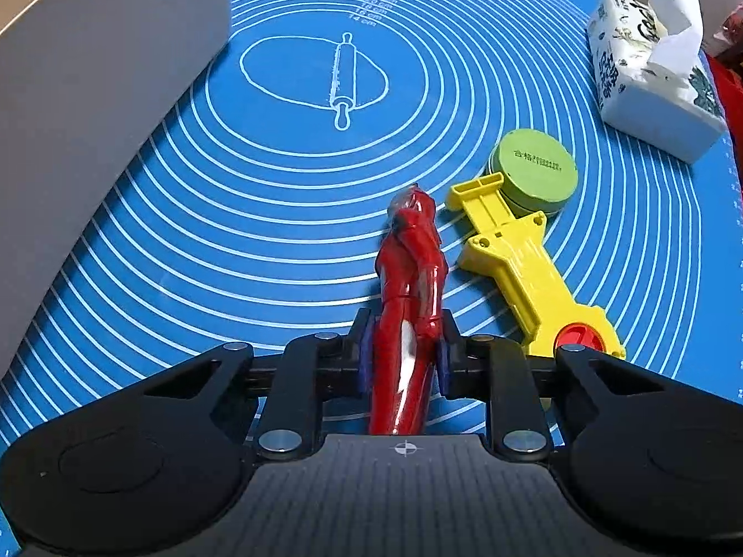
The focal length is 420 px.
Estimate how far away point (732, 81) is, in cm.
69.9
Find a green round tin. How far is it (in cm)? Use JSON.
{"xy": [536, 172], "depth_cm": 20.6}
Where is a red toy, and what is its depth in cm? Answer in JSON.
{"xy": [411, 274], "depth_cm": 13.5}
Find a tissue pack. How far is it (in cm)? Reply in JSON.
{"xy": [653, 80], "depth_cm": 22.5}
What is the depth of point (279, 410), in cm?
6.6
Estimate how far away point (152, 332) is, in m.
0.152
